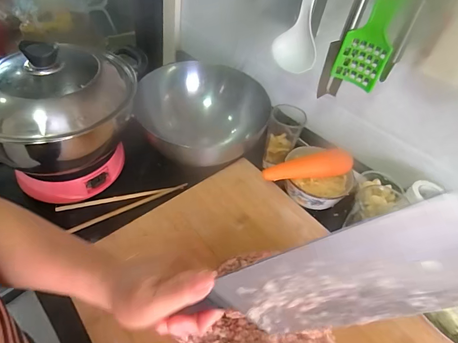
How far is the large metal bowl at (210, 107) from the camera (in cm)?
67.1
